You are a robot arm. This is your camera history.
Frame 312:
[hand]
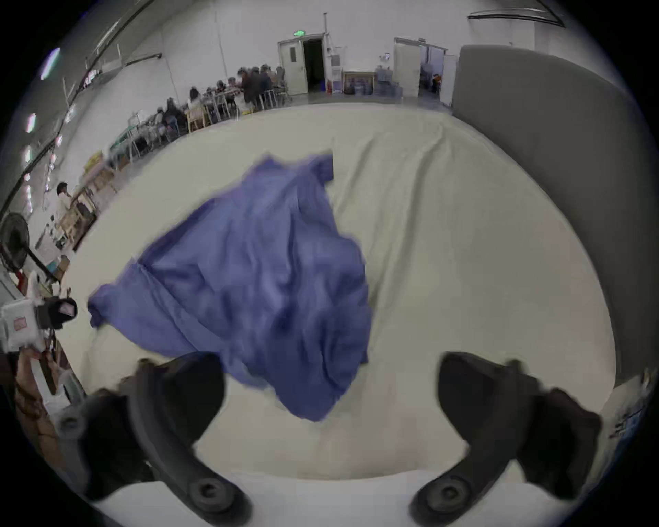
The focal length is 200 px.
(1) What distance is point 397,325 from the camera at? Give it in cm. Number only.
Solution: 18.9
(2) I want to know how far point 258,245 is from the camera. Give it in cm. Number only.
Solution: 24.1
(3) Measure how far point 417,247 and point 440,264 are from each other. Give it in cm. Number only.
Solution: 3.8
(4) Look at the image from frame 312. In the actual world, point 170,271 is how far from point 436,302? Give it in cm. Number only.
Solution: 37.2
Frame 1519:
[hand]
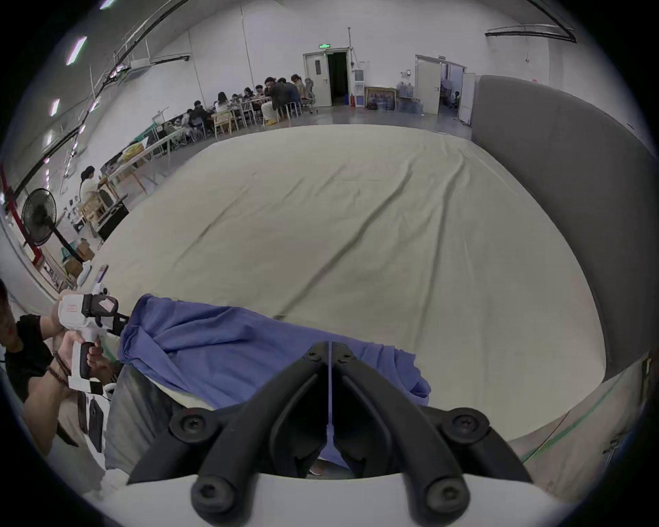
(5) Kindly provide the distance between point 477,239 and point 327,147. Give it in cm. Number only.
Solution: 67.1
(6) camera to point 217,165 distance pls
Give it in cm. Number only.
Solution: 77.8
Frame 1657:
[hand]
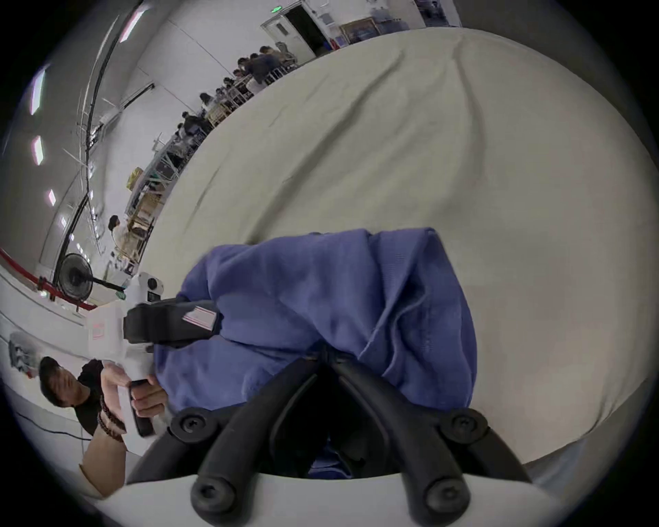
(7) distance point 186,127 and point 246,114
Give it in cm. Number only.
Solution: 569.0
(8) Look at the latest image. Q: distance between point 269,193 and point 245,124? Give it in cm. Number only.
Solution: 53.2
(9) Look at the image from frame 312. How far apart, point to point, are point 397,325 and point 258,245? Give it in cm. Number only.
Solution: 19.2
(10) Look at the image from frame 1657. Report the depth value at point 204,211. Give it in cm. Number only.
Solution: 33.7
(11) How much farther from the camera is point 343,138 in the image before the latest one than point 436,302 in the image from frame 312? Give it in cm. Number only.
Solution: 61.6
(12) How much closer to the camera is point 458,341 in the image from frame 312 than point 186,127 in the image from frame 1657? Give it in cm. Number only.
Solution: 343.5
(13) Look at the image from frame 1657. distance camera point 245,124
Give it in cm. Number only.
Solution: 51.7
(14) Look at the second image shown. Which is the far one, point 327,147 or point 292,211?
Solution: point 327,147
